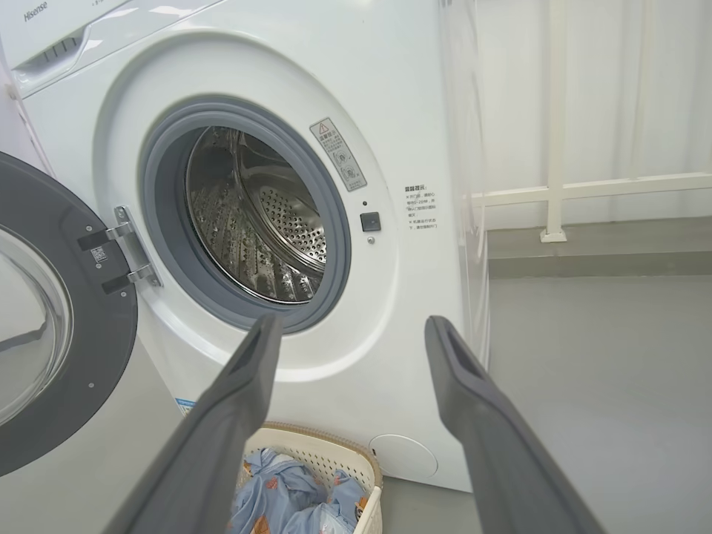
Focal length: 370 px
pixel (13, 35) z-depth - 44.6 centimetres.
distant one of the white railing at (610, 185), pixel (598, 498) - The white railing at (610, 185).
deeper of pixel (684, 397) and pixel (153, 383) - Pixel (153, 383).
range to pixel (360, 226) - 42.3 centimetres.
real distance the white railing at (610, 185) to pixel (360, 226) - 92.1 centimetres.
